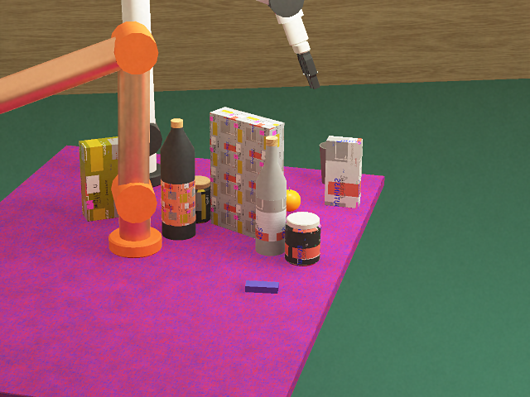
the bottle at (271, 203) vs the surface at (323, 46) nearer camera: the bottle at (271, 203)
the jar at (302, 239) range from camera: 307 cm
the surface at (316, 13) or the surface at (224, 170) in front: the surface at (224, 170)
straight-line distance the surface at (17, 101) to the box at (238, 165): 59 cm
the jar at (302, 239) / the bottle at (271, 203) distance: 12 cm
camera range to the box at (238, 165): 322 cm
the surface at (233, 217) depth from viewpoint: 329 cm
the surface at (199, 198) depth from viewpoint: 331 cm
